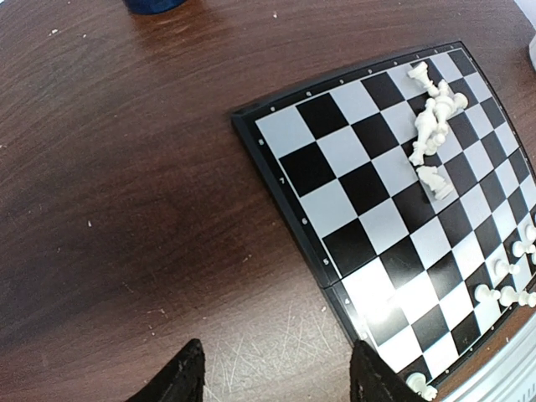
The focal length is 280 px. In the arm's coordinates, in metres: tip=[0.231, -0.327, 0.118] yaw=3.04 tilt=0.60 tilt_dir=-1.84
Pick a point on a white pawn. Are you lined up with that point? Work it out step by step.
White pawn: at (415, 381)
Where the gripper would land if it went straight down: (261, 305)
Gap right in the picture ≈ 0.121 m
Gap up in the picture ≈ -0.069 m
Picture right, in the arm's axes = (cos(yaw), sin(yaw)) = (cos(3.04), sin(3.04)) = (-0.995, 0.101)
Picture up, in the arm's axes = (-sin(yaw), cos(yaw)) = (-0.101, -0.995)
Move = gap right × picture right + gap up × picture up = 0.121 × (-0.995, 0.101) + (-0.069) × (-0.101, -0.995) = (-0.113, 0.081) m
New position = tip + move = (0.231, -0.327) + (-0.113, 0.081) = (0.118, -0.246) m
Length of the move = √((-0.113)² + 0.081²) = 0.139 m
Lined up (within 0.02 m)? 0.139 ≥ 0.02, so no
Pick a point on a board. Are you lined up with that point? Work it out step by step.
Board: at (399, 257)
Where the gripper would land if it went straight down: (261, 305)
Gap right in the picture ≈ 0.101 m
Gap up in the picture ≈ 0.033 m
Picture right, in the arm's axes = (cos(yaw), sin(yaw)) = (cos(3.04), sin(3.04)) = (-0.995, 0.101)
Picture up, in the arm's axes = (-sin(yaw), cos(yaw)) = (-0.101, -0.995)
Move = gap right × picture right + gap up × picture up = 0.101 × (-0.995, 0.101) + 0.033 × (-0.101, -0.995) = (-0.104, -0.023) m
New position = tip + move = (0.231, -0.327) + (-0.104, -0.023) = (0.127, -0.350) m
Length of the move = √((-0.104)² + (-0.023)²) = 0.107 m
Lined up (within 0.02 m)? 0.107 ≥ 0.02, so no
